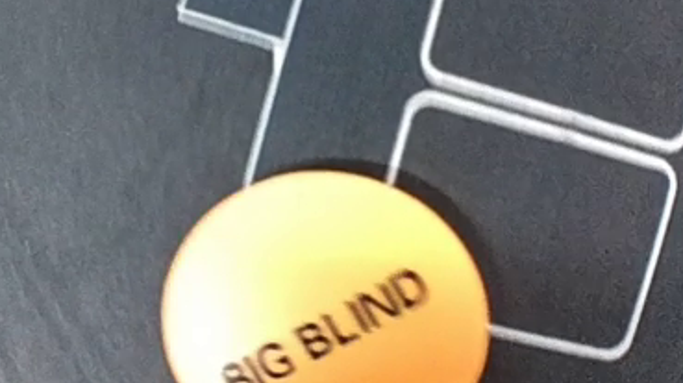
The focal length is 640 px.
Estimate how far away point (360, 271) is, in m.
0.085
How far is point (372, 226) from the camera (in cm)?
8.6
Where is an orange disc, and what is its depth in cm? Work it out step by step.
Position in the image: (324, 302)
Edges: (163, 322), (487, 322)
Size in the image = 487 − 163 = 324 px
True size ≈ 4.6 cm
Distance = focal length × true size / size in the image = 640 × 4.6 / 324 = 9.1 cm
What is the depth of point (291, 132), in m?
0.096
